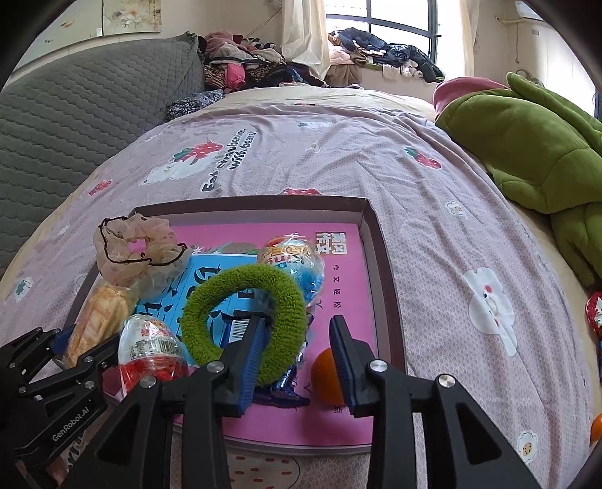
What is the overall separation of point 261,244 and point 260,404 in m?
0.15

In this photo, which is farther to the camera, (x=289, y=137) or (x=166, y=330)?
(x=289, y=137)

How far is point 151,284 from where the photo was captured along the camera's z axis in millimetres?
182

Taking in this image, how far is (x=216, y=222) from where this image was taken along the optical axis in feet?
0.83

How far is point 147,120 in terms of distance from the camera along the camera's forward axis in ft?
2.47

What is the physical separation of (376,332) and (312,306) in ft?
0.18

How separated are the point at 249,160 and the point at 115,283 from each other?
0.944 feet

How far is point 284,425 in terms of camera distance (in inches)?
4.82

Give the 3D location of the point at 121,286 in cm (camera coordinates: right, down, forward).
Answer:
(-16.2, 2.2, 16.6)

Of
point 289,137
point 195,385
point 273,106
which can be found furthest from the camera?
point 273,106

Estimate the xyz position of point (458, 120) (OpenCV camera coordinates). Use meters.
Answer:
(0.410, -0.367, 0.399)

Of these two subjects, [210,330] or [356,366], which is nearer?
[356,366]

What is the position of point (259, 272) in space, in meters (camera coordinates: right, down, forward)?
(-0.023, 0.006, 0.132)

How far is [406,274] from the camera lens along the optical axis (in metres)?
0.20

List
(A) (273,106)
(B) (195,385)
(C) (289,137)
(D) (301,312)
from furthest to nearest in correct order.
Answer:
(A) (273,106) > (C) (289,137) > (D) (301,312) > (B) (195,385)

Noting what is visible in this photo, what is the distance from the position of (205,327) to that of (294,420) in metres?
0.08

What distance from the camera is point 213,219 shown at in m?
0.25

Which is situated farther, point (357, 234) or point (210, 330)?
point (357, 234)

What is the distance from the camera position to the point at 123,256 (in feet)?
0.56

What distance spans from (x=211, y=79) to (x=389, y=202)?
64.24 inches

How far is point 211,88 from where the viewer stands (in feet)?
3.79

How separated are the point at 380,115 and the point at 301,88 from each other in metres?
0.81

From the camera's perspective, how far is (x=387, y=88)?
1.83m
